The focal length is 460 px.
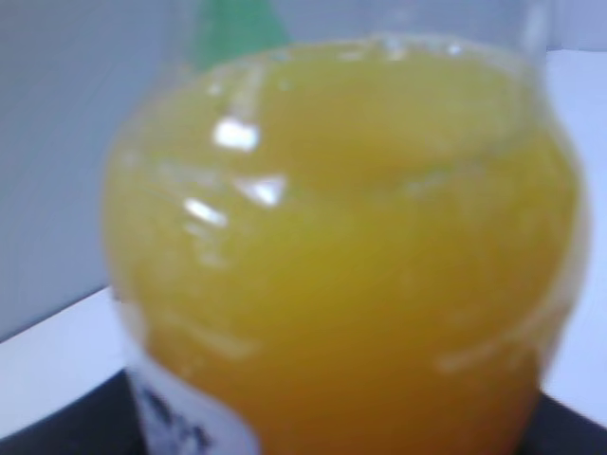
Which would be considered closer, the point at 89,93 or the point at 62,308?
the point at 89,93

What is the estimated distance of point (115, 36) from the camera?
0.975 feet

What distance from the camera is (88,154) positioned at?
318mm

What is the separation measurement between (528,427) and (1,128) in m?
0.317

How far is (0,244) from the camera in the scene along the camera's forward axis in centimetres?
31.8

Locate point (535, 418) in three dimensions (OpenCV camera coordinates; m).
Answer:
(0.035, 0.031, 0.071)

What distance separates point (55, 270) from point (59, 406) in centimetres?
10.6

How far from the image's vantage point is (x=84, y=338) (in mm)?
327

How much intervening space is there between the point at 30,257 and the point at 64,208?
43 mm

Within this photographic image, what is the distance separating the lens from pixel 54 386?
0.295 m

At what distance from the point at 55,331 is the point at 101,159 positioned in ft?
0.425

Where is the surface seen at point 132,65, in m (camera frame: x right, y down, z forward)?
(-0.115, -0.098, 0.309)

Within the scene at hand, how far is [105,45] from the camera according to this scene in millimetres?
296

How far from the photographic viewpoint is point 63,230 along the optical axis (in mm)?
341

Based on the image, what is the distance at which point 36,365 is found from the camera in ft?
1.028

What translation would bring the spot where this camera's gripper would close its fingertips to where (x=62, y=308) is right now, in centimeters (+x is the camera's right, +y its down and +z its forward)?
(-19.0, 4.1, 24.2)

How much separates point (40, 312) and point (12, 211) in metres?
0.084

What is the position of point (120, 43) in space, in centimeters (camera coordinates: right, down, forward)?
(-11.8, -10.9, 30.0)

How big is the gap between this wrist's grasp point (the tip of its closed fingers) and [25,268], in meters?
0.294

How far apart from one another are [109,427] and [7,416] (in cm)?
27.5

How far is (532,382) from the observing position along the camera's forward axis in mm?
253

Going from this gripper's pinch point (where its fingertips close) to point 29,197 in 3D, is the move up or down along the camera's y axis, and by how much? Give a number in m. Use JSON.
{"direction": "up", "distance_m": 0.043}
